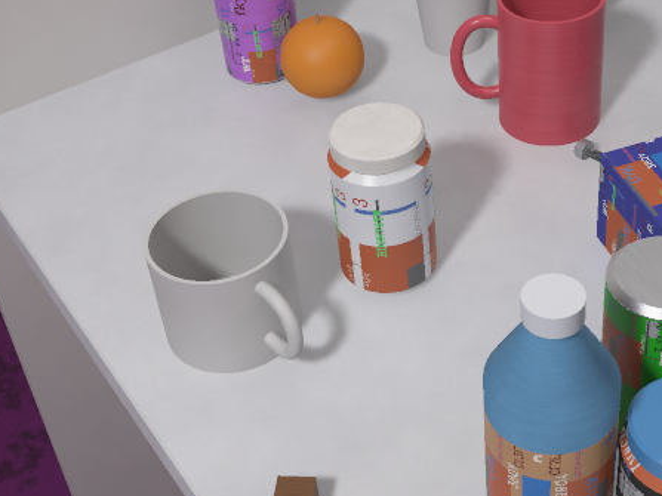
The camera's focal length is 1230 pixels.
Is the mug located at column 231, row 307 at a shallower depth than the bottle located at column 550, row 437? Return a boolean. false
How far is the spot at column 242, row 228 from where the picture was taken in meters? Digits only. 0.828
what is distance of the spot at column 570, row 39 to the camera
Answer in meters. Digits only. 0.875
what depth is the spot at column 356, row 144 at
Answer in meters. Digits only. 0.766
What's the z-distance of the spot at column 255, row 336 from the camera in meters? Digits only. 0.778
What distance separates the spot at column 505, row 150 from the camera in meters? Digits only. 0.939
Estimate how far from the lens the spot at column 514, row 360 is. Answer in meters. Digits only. 0.577
